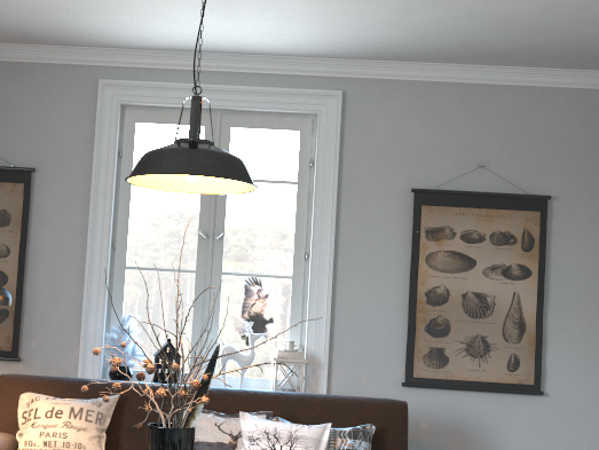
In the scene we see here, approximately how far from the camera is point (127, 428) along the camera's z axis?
5.14 m

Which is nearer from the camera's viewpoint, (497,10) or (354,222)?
(497,10)

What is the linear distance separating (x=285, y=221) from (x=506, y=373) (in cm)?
152

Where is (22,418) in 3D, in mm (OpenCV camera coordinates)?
(-1405, 983, 5032)

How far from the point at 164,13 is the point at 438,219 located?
195 centimetres

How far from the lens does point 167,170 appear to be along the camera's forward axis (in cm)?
360

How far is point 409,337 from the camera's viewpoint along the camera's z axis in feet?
19.2

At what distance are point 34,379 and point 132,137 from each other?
159cm

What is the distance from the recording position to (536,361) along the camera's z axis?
5876 mm

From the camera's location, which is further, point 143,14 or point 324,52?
point 324,52

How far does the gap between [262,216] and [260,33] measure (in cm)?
108

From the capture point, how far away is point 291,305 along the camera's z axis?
593 centimetres

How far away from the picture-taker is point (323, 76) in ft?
19.8

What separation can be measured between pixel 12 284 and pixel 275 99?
6.19ft

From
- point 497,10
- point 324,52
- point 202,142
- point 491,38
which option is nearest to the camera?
point 202,142

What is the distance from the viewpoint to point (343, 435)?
5034 mm

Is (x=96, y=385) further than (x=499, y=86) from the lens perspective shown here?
No

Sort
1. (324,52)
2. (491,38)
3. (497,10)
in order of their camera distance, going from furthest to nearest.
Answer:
(324,52)
(491,38)
(497,10)

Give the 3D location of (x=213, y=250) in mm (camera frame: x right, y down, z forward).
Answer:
(-505, 148, 5942)

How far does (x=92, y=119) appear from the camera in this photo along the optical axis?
5.96m

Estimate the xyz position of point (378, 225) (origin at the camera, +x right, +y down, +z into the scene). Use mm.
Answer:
(453, 1, 5956)

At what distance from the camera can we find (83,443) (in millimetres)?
4904

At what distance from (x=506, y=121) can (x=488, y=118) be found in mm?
106
